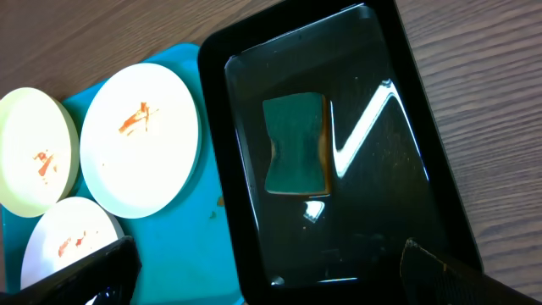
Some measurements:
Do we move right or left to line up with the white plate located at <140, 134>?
left
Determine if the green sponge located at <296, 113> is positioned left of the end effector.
no
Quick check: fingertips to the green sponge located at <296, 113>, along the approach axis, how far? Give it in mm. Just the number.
172
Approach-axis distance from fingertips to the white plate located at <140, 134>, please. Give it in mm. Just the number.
255
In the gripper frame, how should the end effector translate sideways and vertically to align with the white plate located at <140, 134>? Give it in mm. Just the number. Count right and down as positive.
-166, 54
